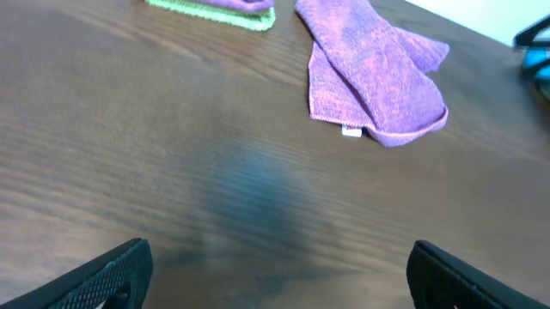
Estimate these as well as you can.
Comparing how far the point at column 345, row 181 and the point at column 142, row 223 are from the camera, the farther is the point at column 345, row 181.
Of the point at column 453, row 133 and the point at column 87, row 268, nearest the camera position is the point at column 87, row 268.
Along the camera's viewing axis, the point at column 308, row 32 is 0.371 metres out.
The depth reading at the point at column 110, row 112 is 0.222 metres.
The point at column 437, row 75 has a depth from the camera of 0.425 metres.
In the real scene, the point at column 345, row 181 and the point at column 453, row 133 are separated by 0.199 metres, point to point.
